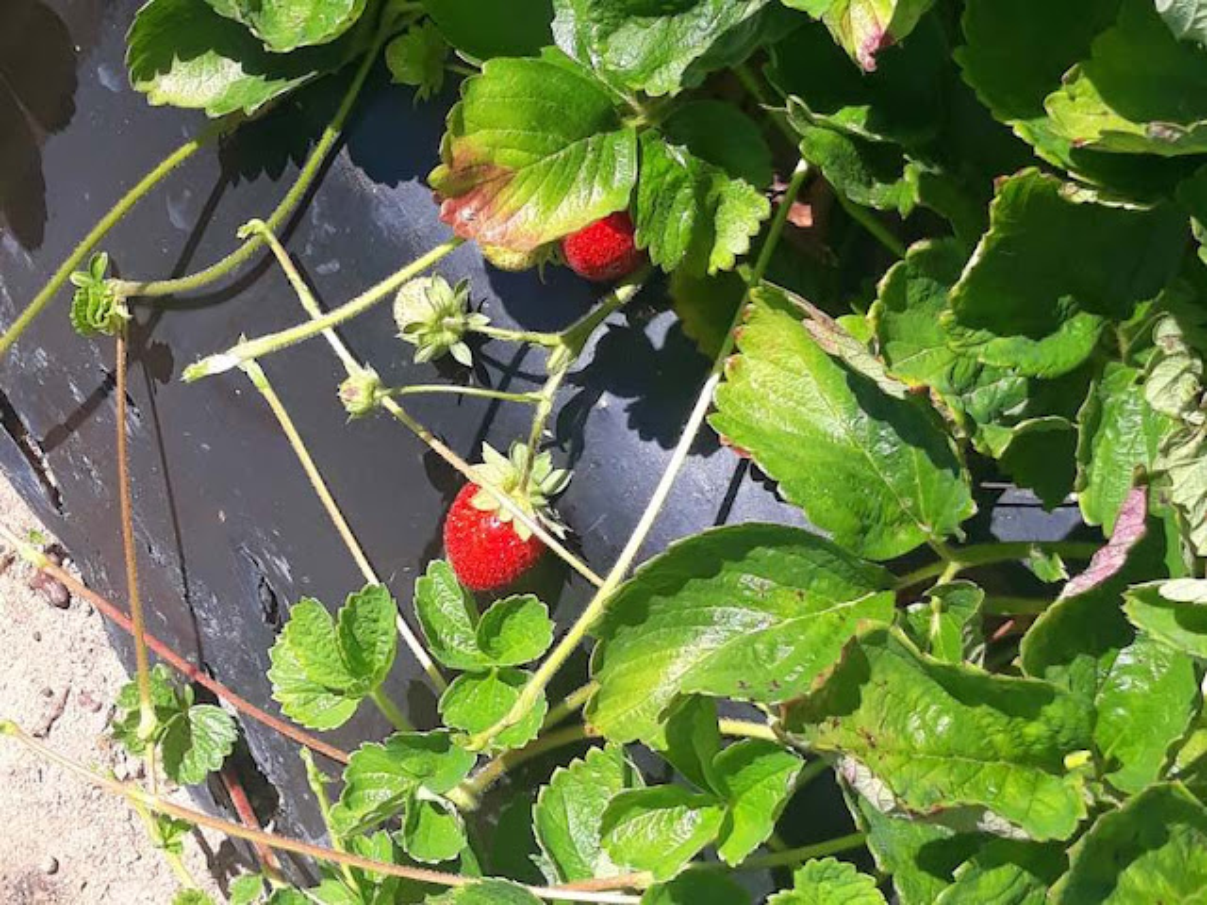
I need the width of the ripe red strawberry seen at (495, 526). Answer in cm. 2.4 cm
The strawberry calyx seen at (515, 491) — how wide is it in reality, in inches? 1.0 in
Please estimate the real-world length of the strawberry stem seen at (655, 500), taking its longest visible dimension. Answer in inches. 6.1 in
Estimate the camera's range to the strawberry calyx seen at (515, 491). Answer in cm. 50.5 cm
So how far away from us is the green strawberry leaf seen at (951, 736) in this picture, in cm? 41.9 cm
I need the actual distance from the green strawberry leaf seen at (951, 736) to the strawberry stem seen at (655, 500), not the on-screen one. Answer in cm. 9.9 cm
